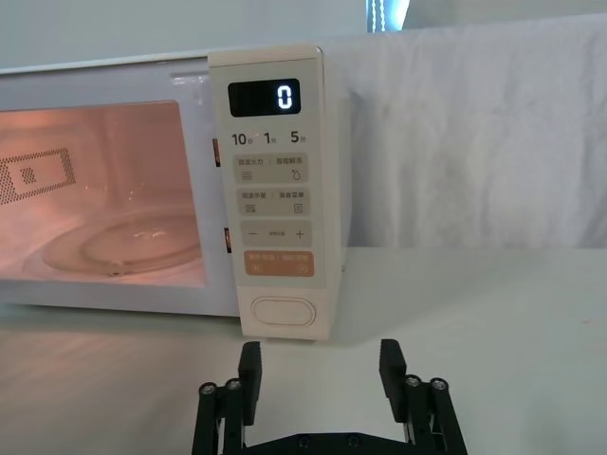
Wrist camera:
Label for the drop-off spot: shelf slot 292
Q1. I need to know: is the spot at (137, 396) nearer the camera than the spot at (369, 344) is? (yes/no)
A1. Yes.

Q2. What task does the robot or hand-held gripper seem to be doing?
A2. It seems to be operating a microwave, perhaps by pressing a button or moving its door.

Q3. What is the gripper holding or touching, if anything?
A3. Nothing

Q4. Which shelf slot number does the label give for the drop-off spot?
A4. The label gives shelf slot 292.

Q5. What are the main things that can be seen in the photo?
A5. A microwave, a white surface, a pale cloth-like backdrop and black gripper jaws

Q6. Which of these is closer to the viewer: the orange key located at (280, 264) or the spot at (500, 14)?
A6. The orange key located at (280, 264).

